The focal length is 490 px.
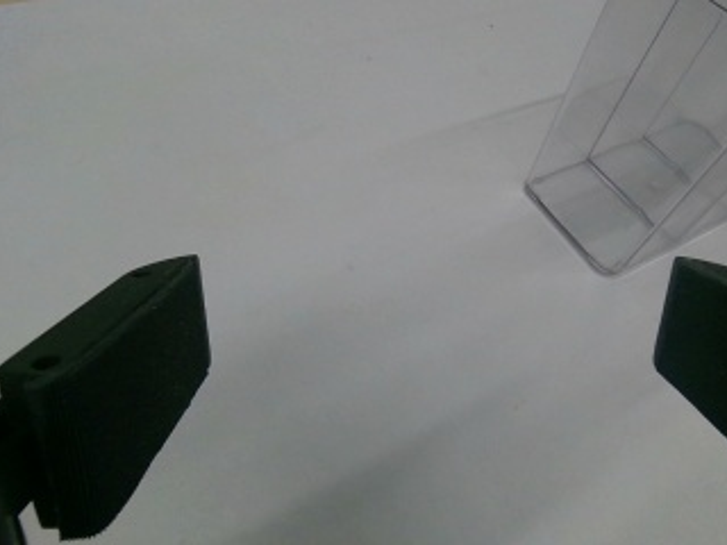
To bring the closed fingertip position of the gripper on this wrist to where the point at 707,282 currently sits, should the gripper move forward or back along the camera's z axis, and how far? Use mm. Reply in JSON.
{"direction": "back", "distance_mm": 29}

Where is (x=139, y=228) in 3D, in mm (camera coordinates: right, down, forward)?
(-87, -17, 199)

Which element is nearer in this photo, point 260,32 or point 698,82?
point 698,82

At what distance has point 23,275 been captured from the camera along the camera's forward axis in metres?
0.18

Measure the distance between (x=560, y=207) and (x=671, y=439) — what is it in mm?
102

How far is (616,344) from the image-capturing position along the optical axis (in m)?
0.18

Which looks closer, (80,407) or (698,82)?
(80,407)

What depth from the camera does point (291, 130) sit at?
236 mm

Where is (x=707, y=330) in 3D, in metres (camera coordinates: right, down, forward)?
(0.060, 0.010, 0.081)

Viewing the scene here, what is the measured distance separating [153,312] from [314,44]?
0.778 ft

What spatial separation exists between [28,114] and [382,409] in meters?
0.20

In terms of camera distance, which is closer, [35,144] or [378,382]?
[378,382]

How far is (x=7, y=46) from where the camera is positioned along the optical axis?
25.6 centimetres

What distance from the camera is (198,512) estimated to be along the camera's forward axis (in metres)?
0.14

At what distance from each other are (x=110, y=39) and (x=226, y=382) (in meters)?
0.21

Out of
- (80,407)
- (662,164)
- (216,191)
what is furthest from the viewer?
(216,191)

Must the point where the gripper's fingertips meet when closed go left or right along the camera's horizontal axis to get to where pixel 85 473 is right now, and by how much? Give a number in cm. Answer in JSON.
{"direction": "left", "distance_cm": 5.3}

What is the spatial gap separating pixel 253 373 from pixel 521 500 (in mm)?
95

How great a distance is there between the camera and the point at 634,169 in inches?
6.67

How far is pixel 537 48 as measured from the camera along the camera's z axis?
0.29m

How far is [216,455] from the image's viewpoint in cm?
15.3

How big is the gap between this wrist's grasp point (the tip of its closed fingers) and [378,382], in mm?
69

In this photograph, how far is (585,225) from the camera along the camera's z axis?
0.21 m

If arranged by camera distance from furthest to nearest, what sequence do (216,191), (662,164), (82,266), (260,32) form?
(260,32) > (216,191) > (82,266) > (662,164)

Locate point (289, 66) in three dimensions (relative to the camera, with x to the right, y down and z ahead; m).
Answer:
(-0.038, -0.108, 0.263)

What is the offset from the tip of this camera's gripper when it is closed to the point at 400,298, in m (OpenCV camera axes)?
(-0.004, 0.008, 0.077)

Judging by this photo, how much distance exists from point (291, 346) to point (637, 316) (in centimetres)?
13.5
